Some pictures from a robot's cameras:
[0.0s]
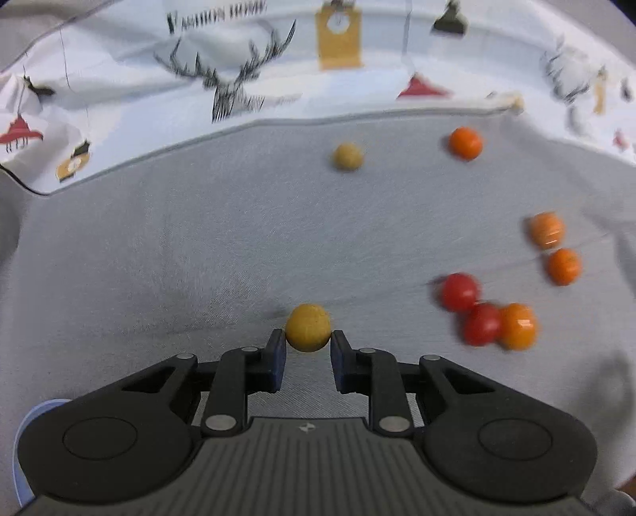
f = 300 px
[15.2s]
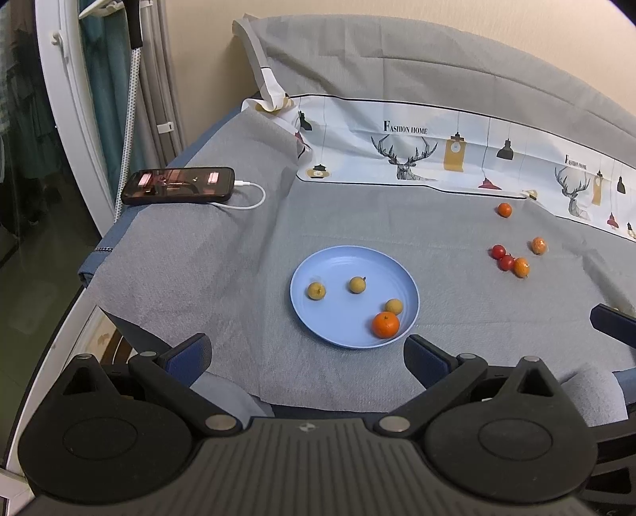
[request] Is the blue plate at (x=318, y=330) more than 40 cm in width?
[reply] no
